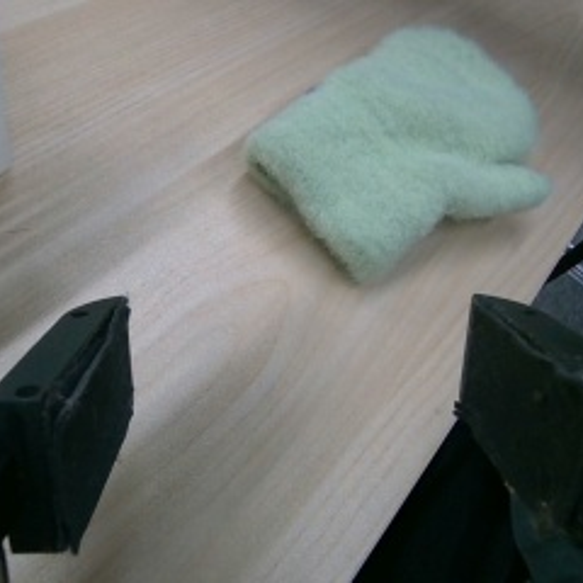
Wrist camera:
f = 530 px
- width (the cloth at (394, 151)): 6.1 centimetres.
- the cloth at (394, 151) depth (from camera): 16.4 centimetres.
